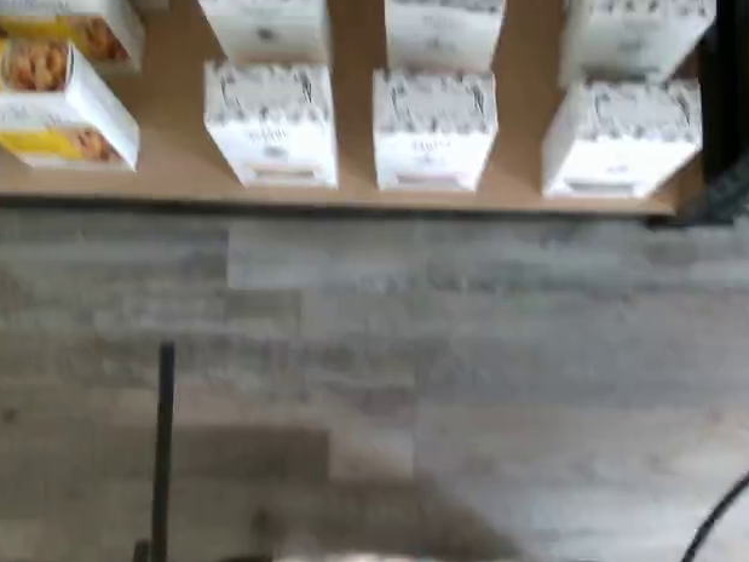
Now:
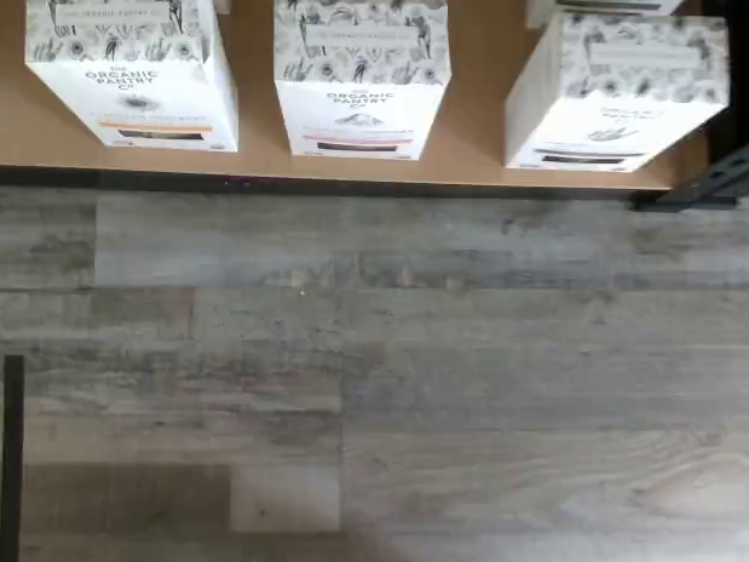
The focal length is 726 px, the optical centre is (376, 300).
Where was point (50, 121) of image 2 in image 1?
[201, 167]
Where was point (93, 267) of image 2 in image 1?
[226, 276]
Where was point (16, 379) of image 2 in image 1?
[168, 361]
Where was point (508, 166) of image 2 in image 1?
[544, 194]
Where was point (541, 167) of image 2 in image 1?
[570, 195]
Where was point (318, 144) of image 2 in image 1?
[399, 180]
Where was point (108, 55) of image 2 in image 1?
[260, 119]
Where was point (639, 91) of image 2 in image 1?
[635, 136]
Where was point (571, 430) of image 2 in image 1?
[600, 405]
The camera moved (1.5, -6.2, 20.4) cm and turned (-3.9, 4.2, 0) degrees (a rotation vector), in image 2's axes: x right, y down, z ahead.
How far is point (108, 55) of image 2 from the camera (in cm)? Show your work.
Same point in image 1: (260, 119)
Lens distortion: small
Without the rotation = (260, 119) rotated by (3.9, -4.2, 0) degrees = (202, 62)
Shift in x = 202 - 108 = 94 px
Pixels from centre = 202 - 376 = -174 px
Depth = (focal length × move right - pixels from centre × move ahead) / shift = (726 × 1.5 - (-174) × 20.4) / 94 = (1089 - (-3549.6)) / 94 = 4638.6 / 94 = 49.3 cm
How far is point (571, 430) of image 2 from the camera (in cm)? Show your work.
Same point in image 1: (600, 405)
Lens distortion: small
Without the rotation = (600, 405) rotated by (3.9, -4.2, 0) degrees = (541, 353)
Shift in y = 353 - 430 = -77 px
Pixels from centre = 353 - 300 = 53 px
Depth = (focal length × move down - pixels from centre × move ahead) / shift = (726 × (-6.2) - 53 × 20.4) / (-77) = (-4501.2 - 1081.2) / (-77) = -5582.4 / (-77) = 72.5 cm
